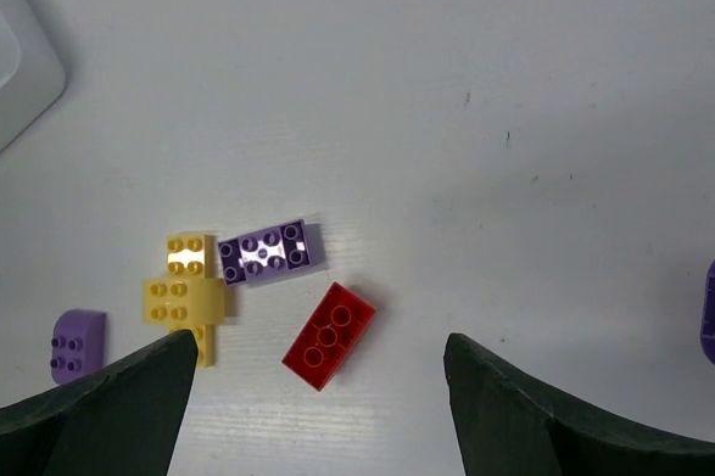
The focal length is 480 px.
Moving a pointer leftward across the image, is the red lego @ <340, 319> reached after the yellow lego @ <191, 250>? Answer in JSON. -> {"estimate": "no"}
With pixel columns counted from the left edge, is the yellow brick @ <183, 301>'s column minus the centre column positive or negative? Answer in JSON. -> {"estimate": "negative"}
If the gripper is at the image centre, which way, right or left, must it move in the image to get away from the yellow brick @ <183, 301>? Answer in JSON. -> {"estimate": "right"}
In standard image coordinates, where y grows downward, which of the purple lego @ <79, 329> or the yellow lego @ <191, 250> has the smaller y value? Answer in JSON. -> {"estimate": "the yellow lego"}
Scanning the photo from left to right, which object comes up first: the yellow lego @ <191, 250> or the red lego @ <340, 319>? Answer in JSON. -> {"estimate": "the yellow lego"}
